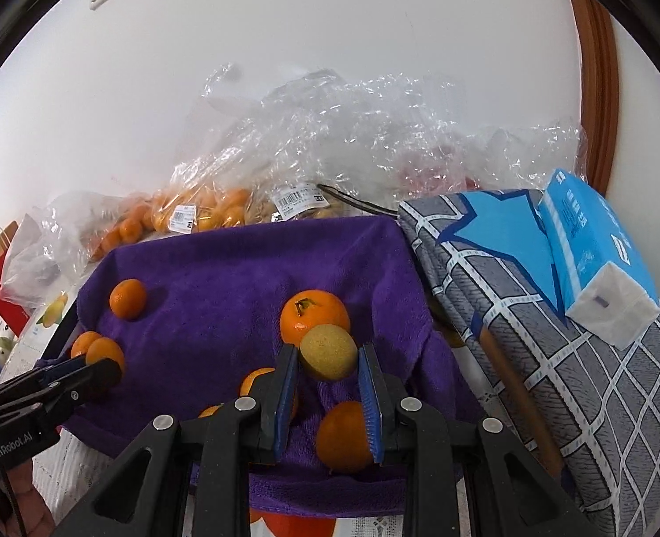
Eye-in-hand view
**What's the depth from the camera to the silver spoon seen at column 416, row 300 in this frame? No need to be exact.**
I don't see any silver spoon in this image.

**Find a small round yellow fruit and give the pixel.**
column 328, row 352

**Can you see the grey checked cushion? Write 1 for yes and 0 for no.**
1

